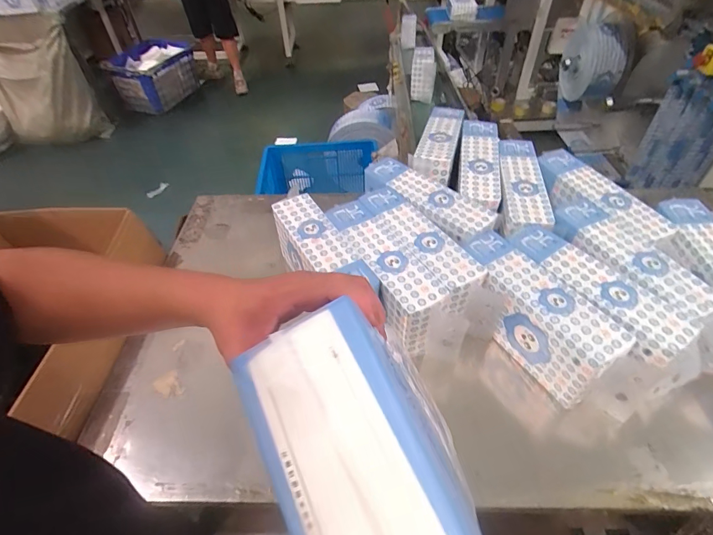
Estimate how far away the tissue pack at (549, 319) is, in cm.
72.2
